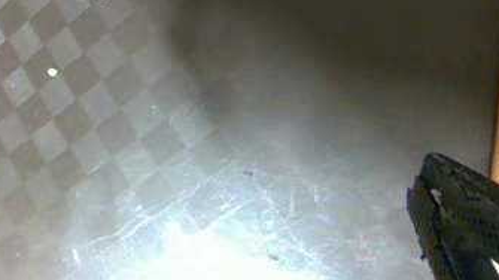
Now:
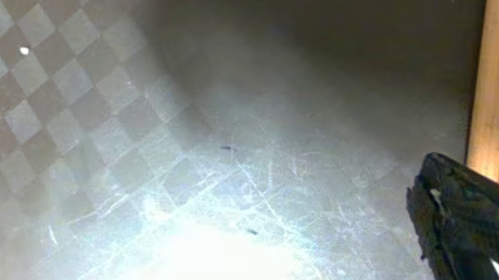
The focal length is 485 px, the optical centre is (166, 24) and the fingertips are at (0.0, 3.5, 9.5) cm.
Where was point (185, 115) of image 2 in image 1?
[208, 140]
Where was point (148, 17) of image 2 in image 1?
[174, 42]
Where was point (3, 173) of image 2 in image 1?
[29, 191]
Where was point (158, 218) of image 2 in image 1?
[180, 240]
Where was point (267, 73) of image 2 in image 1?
[290, 100]
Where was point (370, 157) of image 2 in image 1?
[392, 186]
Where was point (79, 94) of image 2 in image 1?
[105, 116]
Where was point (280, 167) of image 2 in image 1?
[302, 194]
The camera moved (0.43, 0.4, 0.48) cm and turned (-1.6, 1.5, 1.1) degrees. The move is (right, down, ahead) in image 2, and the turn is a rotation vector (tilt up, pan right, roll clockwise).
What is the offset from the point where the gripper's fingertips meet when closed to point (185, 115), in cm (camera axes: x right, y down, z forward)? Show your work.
Match in image 1: (208, 140)
Lens distortion: small
With the camera's turn undone = (208, 140) rotated by (1.6, -1.5, -1.1) degrees = (197, 125)
Shift in x = 197 - 185 = 12 px
Pixels from centre = 197 - 166 = 31 px
Depth = (focal length · move right - pixels from centre · move ahead) / shift = (485 · 0.43 - 31 · 0.48) / 12 = (208.55 - 14.88) / 12 = 193.67 / 12 = 16.1 cm
Right of the camera = (x - centre x) · depth / focal length = (185 - 166) · 16.1 / 485 = 0.6 cm
Down from the camera = (y - centre y) · depth / focal length = (115 - 24) · 16.1 / 485 = 3.0 cm
From the fingertips = (right, down, depth) - fingertips = (0.6, 3.0, 16.1) - (0.0, 3.5, 9.5) = (0.6, -0.5, 6.6) cm
Is that point where the fingertips would close? no
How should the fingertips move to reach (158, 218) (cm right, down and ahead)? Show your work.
Match in image 1: (180, 240)
Lens distortion: small
With the camera's turn undone = (180, 240) rotated by (1.6, -1.5, -1.1) degrees = (171, 224)
Shift in x = 171 - 158 = 13 px
Pixels from centre = 171 - 166 = 5 px
Depth = (focal length · move right - pixels from centre · move ahead) / shift = (485 · 0.43 - 5 · 0.48) / 13 = (208.55 - 2.4) / 13 = 206.15 / 13 = 15.9 cm
Right of the camera = (x - centre x) · depth / focal length = (158 - 166) · 15.9 / 485 = -0.3 cm
Down from the camera = (y - centre y) · depth / focal length = (218 - 24) · 15.9 / 485 = 6.4 cm
From the fingertips = (right, down, depth) - fingertips = (-0.3, 6.4, 15.9) - (0.0, 3.5, 9.5) = (-0.3, 2.9, 6.4) cm
Is that point where the fingertips would close? no
